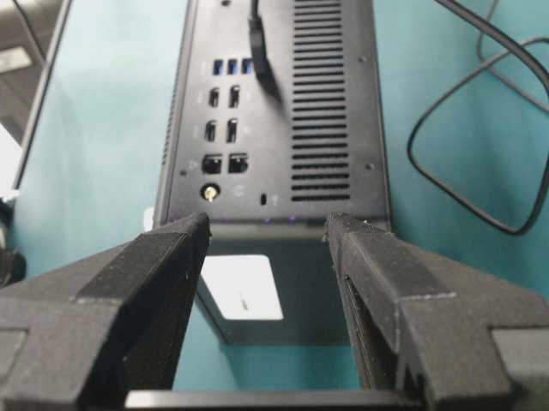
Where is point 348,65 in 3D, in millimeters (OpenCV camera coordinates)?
(44, -85, 317)

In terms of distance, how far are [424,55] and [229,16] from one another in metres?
0.267

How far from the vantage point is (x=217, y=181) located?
28.8 centimetres

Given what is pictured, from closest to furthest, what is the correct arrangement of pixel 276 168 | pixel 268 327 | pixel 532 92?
pixel 276 168, pixel 268 327, pixel 532 92

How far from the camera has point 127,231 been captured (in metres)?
0.467

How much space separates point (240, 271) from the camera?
1.035ft

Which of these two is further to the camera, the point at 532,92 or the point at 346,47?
the point at 532,92

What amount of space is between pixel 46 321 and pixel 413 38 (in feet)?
1.763

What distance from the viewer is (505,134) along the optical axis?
1.617 ft

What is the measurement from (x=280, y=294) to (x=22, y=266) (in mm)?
241

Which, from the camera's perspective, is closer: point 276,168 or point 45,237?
point 276,168

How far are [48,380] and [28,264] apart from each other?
1.411 ft

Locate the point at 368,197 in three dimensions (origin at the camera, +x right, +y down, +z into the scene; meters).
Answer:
(0.048, -0.008, 0.276)

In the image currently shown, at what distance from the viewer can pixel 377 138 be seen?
293 millimetres

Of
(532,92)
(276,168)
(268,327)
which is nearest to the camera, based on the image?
(276,168)

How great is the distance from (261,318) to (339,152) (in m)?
0.144

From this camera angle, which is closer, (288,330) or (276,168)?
(276,168)

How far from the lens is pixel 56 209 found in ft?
1.581

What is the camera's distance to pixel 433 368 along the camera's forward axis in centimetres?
7.0

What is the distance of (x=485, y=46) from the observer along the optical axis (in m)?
0.539

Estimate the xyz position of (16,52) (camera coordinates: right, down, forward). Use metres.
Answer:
(-0.278, -0.177, 0.609)

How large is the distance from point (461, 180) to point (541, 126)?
9.9 centimetres

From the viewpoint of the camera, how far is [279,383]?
1.355 ft
